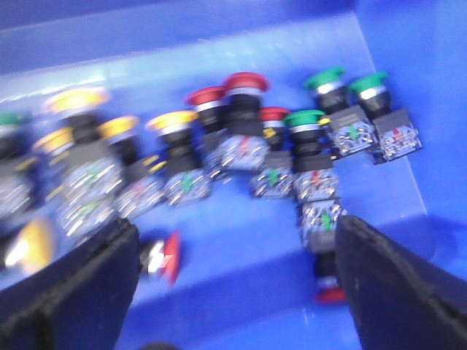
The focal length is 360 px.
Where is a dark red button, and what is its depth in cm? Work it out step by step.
Pixel: (242, 79)
Endpoints: (225, 80), (268, 82)
Size in the image = √((268 − 225)² + (82 − 80)²) = 43 px
True size ≈ 3.4 cm
Distance = focal length × true size / size in the image = 360 × 3.4 / 43 = 28.5 cm
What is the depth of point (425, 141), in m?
0.309
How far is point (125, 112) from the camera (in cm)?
31.3
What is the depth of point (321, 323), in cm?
27.5
